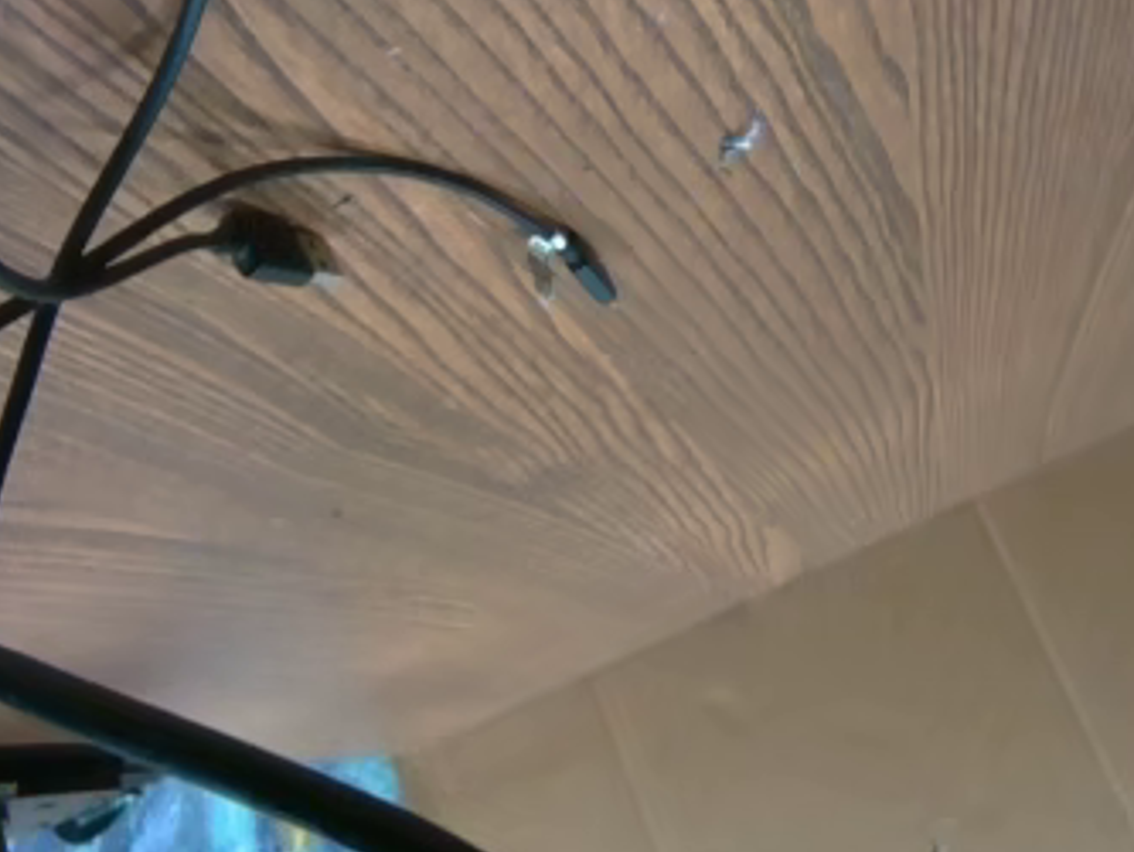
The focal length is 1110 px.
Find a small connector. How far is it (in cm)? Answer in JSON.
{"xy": [277, 253], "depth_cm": 25.8}
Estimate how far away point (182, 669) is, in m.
0.538
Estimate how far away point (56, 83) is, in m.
0.196
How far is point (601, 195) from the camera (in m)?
0.299
